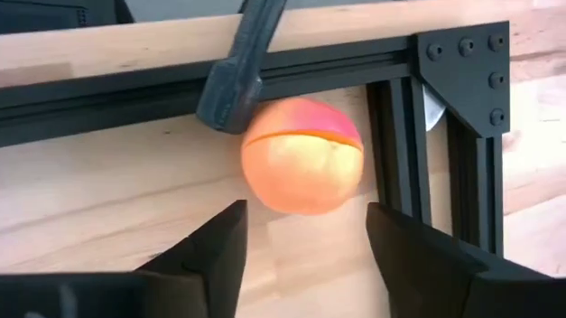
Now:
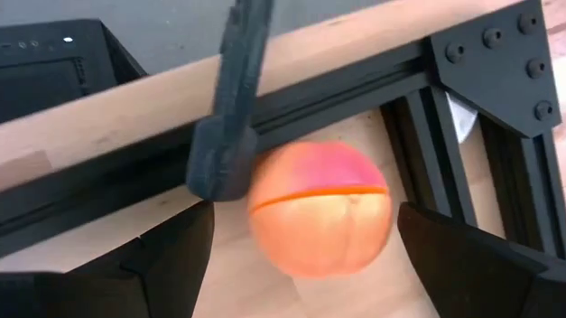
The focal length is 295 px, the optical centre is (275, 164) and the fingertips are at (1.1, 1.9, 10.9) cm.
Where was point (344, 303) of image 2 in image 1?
[306, 255]
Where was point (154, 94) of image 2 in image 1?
[177, 35]
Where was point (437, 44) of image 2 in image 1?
[421, 42]
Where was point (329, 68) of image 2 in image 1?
[332, 43]
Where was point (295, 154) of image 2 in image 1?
[293, 104]
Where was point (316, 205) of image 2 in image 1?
[304, 143]
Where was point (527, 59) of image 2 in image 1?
[491, 71]
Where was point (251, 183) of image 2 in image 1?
[250, 124]
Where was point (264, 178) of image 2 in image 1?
[262, 120]
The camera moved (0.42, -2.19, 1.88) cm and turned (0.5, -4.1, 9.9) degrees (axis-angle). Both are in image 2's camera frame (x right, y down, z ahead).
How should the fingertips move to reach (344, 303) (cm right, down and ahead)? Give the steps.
Same point in image 1: (306, 255)
Lens distortion: small
Corrected for the turn = (306, 255) rotated by (-0.5, 4.1, -9.9) degrees = (343, 250)
Parallax in y = 250 - 303 = -53 px
Pixels from centre = 250 - 164 = 86 px
Depth = (focal length · move down - pixels from centre · move ahead) / parallax = (295 · (-2.19) - 86 · 1.88) / (-53) = (-646.05 - 161.68) / (-53) = -807.73 / (-53) = 15.2 cm
Right of the camera = (x - centre x) · depth / focal length = (344 - 275) · 15.2 / 295 = 3.6 cm
Down from the camera = (y - centre y) · depth / focal length = (303 - 164) · 15.2 / 295 = 7.2 cm
From the fingertips = (right, down, depth) - fingertips = (3.6, 7.2, 15.2) - (1.1, 1.9, 10.9) = (2.5, 5.3, 4.3) cm
Is that point where the fingertips would close? no
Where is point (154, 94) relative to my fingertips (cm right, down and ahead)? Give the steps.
Same point in image 1: (177, 35)
Lens distortion: small
Corrected for the turn = (177, 35) rotated by (-0.5, 4.1, -9.9) degrees = (180, 57)
Parallax in y = 57 - 94 = -37 px
Pixels from centre = 57 - 164 = -107 px
Depth = (focal length · move down - pixels from centre · move ahead) / parallax = (295 · (-2.19) - (-107) · 1.88) / (-37) = (-646.05 - (-201.16)) / (-37) = -444.89 / (-37) = 12.0 cm
Right of the camera = (x - centre x) · depth / focal length = (154 - 275) · 12.0 / 295 = -4.9 cm
Down from the camera = (y - centre y) · depth / focal length = (94 - 164) · 12.0 / 295 = -2.8 cm
From the fingertips = (right, down, depth) - fingertips = (-4.9, -2.8, 12.0) - (1.1, 1.9, 10.9) = (-6.0, -4.7, 1.1) cm
Is that point where the fingertips would close? no
